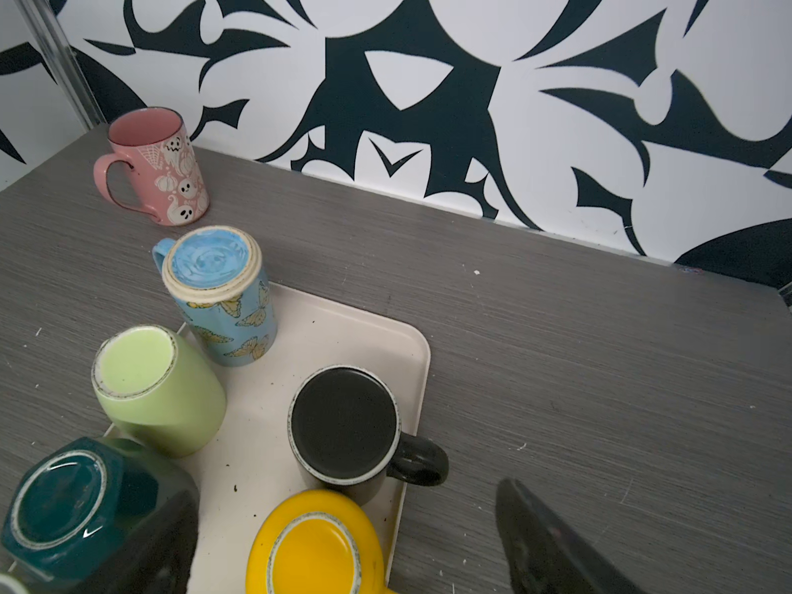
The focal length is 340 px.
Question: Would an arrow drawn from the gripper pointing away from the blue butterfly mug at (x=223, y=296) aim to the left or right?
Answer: right

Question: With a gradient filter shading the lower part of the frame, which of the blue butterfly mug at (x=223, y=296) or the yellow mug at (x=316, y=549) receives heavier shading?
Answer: the yellow mug

